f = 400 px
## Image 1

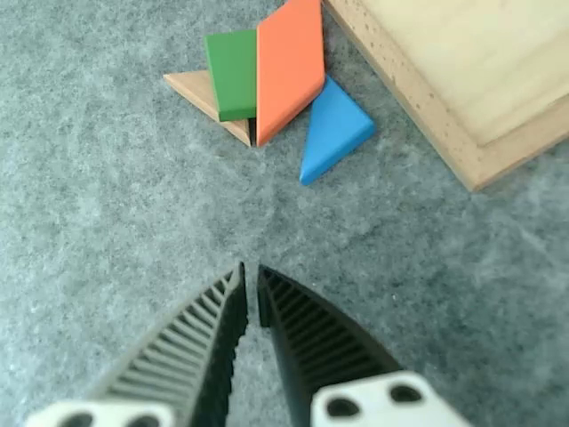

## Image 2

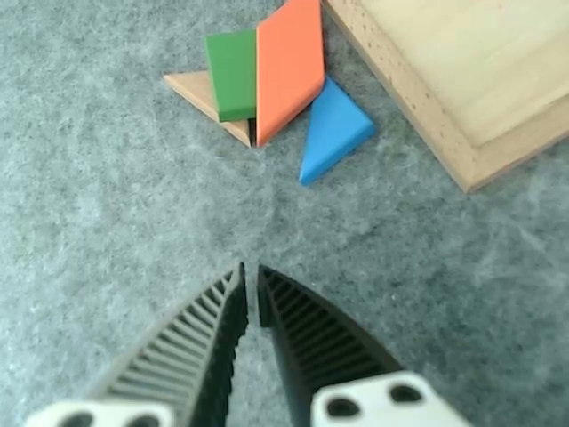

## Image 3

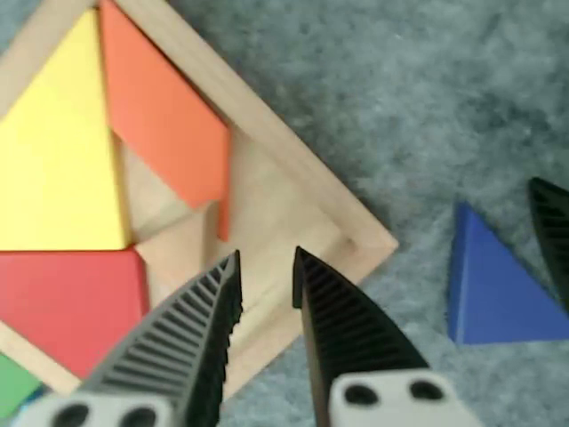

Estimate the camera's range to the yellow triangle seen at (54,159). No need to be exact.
Approximately 0.12 metres.
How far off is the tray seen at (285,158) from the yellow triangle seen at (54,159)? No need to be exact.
Best guess: 0.07 metres.
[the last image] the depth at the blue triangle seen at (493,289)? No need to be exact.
It's about 0.13 metres away.
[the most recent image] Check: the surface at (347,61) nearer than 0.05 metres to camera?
Nope
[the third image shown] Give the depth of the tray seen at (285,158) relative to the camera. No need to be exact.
0.12 metres or so.
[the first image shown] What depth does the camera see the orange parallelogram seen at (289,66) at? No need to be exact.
About 0.15 metres from the camera.
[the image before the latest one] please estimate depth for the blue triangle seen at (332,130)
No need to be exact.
I'd estimate 0.14 metres.
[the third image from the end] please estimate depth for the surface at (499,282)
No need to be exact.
Roughly 0.13 metres.
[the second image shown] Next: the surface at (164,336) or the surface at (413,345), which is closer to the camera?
The surface at (164,336) is closer to the camera.
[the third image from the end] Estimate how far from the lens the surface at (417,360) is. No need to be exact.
The surface at (417,360) sits about 0.13 metres away.
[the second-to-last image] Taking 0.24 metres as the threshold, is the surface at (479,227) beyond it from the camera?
Nope
